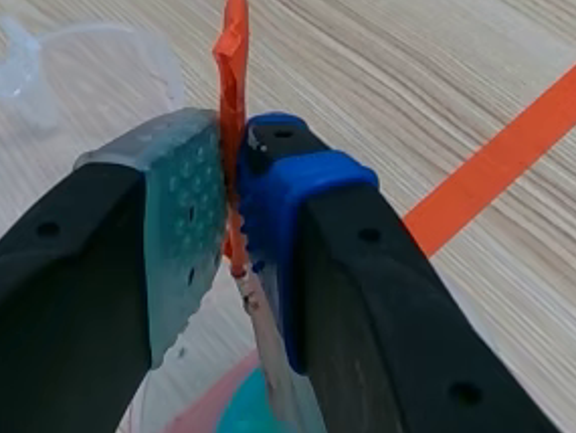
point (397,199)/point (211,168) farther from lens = point (397,199)
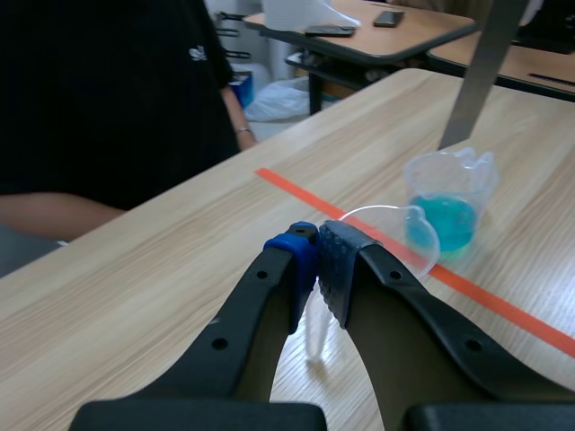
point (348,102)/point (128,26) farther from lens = point (348,102)
